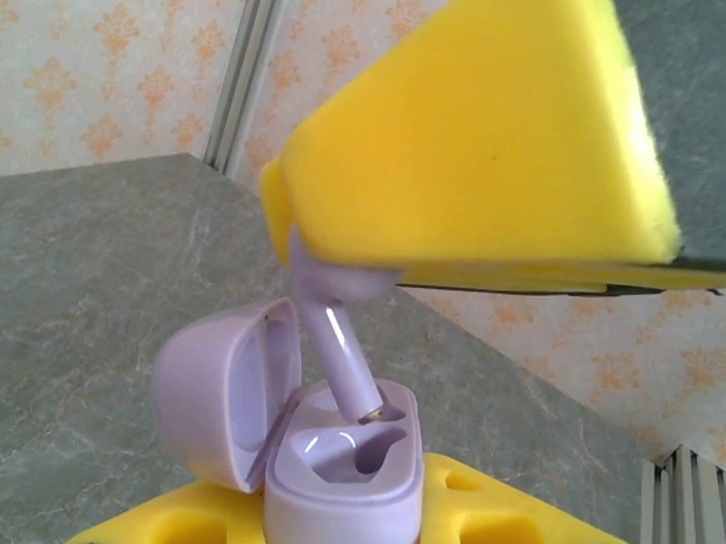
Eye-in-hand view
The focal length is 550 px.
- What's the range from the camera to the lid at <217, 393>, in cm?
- 6.1 centimetres
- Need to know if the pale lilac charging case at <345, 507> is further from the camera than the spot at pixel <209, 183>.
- No
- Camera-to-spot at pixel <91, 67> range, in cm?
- 58.6 centimetres
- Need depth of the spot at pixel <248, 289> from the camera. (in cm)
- 55.8 centimetres
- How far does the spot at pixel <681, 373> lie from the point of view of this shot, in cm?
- 62.5 centimetres
